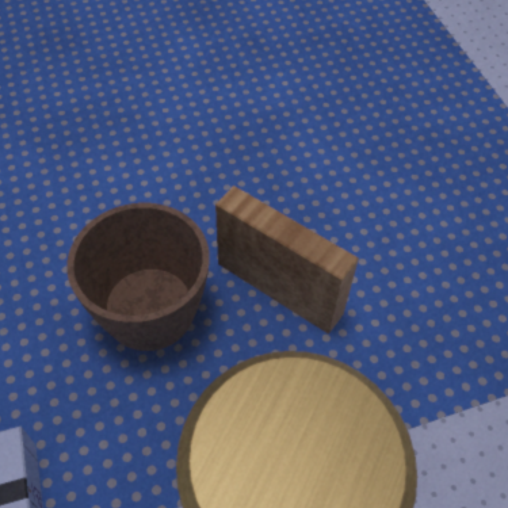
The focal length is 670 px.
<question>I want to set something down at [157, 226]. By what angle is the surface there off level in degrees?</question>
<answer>81</answer>
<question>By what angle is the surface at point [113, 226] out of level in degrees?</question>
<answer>82</answer>
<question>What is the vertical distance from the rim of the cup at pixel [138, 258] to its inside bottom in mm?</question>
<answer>43</answer>
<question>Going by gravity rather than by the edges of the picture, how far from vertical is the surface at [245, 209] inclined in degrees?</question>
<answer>90</answer>
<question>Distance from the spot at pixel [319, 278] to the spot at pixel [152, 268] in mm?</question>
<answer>94</answer>
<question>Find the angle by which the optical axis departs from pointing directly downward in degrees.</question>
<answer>33</answer>
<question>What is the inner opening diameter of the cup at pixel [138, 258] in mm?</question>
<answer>58</answer>
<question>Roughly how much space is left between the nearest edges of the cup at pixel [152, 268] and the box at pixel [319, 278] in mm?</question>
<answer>12</answer>
